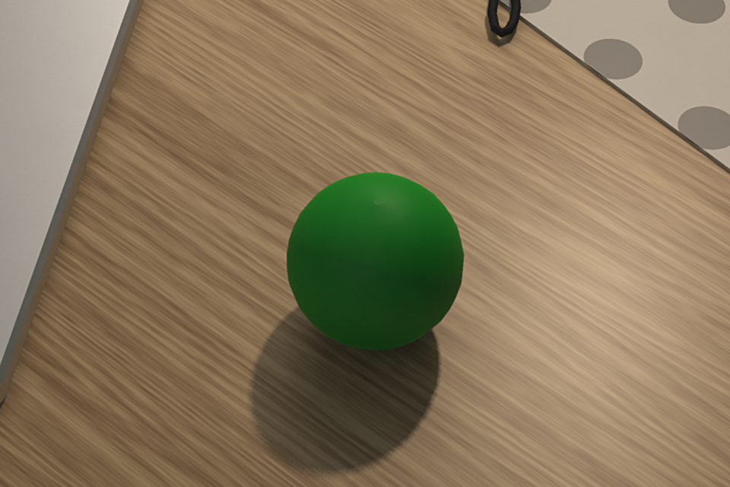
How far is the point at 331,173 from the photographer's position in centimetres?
66.3

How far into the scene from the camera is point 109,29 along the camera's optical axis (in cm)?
69.1

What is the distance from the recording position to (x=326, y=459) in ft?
1.915

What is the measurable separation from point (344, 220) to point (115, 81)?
0.490 ft

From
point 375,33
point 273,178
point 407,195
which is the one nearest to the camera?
point 407,195

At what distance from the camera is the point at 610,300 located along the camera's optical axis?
629mm

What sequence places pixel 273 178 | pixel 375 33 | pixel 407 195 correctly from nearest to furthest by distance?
1. pixel 407 195
2. pixel 273 178
3. pixel 375 33

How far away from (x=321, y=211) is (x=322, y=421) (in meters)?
0.067

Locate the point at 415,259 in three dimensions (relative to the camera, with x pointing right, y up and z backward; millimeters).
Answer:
(15, -5, -574)

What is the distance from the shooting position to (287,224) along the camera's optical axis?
2.124 feet

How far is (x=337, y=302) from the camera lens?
57.8 centimetres

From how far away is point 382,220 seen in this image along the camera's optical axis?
575 millimetres

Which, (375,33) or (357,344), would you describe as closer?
(357,344)

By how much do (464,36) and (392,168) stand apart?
75 mm

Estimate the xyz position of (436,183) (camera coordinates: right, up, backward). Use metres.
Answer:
(0.025, 0.021, -0.662)

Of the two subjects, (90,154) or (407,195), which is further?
(90,154)

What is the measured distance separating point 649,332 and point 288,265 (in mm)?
123

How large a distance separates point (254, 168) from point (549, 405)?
14.1cm

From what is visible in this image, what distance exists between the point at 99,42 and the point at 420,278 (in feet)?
0.591

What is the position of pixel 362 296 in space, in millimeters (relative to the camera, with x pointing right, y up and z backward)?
(-1, -16, -574)

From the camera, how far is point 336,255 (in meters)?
0.574

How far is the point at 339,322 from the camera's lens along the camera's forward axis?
582mm

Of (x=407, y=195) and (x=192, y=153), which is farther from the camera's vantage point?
(x=192, y=153)
